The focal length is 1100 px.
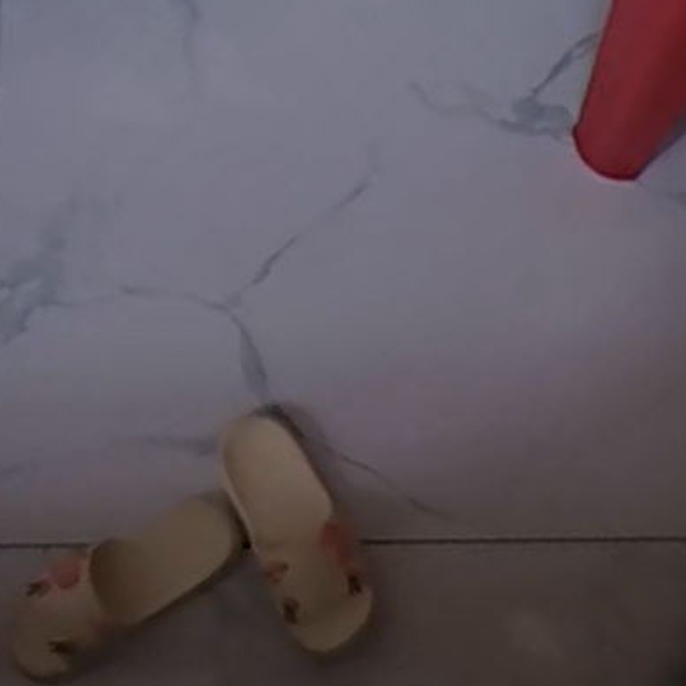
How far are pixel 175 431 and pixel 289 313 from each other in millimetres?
176

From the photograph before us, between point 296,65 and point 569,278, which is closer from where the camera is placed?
point 569,278

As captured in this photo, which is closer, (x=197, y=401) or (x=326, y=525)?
(x=326, y=525)

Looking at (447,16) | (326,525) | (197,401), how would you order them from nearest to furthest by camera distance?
(326,525), (197,401), (447,16)

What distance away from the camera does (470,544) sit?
1134 millimetres

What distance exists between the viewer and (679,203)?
1.198 meters

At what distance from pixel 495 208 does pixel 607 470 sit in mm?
300

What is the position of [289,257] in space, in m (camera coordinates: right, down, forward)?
(-0.058, -0.091, 1.196)

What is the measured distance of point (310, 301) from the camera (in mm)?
1183

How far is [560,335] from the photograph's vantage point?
1.132 metres

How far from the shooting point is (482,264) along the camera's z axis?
1160 mm

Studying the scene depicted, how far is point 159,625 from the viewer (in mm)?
1158

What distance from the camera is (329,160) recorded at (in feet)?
4.020

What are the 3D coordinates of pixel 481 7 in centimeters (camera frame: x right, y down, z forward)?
(16.2, -39.3, 134.7)

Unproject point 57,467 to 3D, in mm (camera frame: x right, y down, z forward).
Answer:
(-309, 134, 1183)

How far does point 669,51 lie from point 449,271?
29.6 cm

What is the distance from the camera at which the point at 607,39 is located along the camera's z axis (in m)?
1.082

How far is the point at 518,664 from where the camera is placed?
3.797 feet

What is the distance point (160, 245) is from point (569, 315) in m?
0.442

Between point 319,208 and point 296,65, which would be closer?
point 319,208

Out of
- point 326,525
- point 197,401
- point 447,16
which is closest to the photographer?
point 326,525

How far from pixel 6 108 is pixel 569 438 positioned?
679 mm

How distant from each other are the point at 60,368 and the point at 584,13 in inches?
29.65
